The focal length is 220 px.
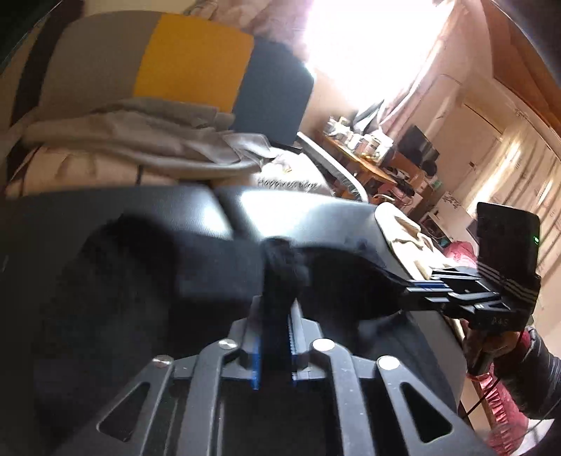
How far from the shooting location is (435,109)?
1.73m

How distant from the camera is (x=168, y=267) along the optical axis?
17.8 centimetres

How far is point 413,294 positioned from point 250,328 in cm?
13.0

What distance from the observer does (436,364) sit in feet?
0.85

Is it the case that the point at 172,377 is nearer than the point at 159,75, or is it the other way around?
the point at 172,377

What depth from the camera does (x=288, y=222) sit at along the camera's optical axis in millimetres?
348

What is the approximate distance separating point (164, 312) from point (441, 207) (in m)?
3.17

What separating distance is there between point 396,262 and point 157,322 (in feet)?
1.60

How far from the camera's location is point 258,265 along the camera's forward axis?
0.23 metres

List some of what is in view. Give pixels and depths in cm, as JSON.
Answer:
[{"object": "black fuzzy garment", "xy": [140, 274], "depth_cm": 16.1}, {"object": "cluttered desk", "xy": [361, 151], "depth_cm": 123.8}]

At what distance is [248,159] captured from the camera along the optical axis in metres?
0.59

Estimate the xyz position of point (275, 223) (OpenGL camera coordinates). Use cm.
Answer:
(0.1, 3.1, -32.9)

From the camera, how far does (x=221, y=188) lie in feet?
1.08

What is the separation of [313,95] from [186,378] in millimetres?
1427

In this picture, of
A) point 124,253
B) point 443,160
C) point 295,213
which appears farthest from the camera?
point 443,160

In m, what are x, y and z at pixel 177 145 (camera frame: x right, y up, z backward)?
(-0.252, 0.256, -0.476)

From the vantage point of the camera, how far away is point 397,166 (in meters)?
1.87

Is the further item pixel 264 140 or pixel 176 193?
pixel 264 140
